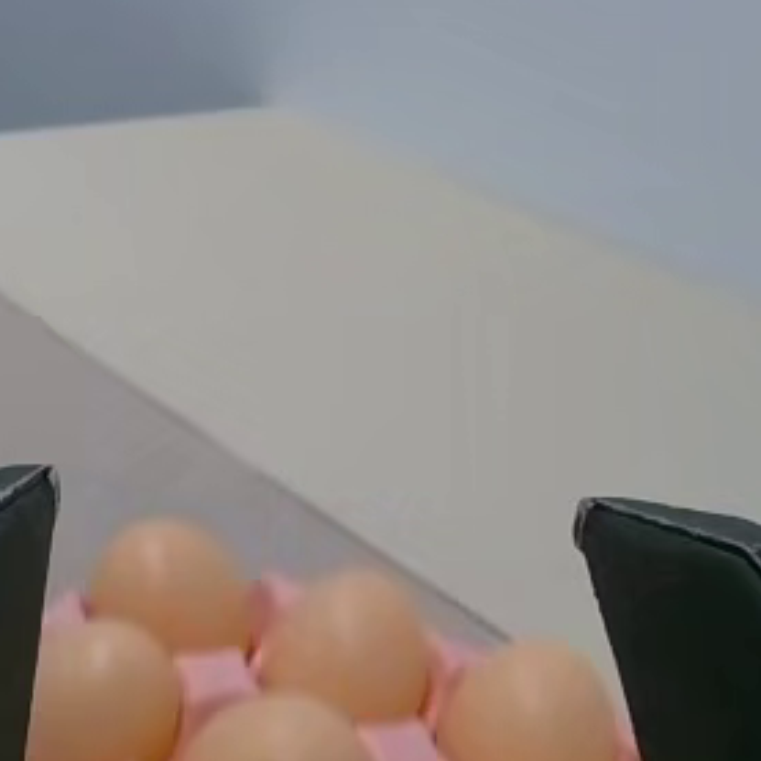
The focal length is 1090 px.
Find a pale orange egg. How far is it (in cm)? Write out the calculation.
Pixel: (350, 646)
Endpoints: (282, 616), (432, 669)
Apparent size = √((432 − 282)² + (669 − 616)²) = 159 px
Actual size ≈ 3.7 cm
Depth = focal length × actual size / apparent size = 1090 × 3.7 / 159 = 25.4 cm
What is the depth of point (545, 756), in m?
0.232
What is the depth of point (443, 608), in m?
0.336
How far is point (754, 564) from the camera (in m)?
0.074
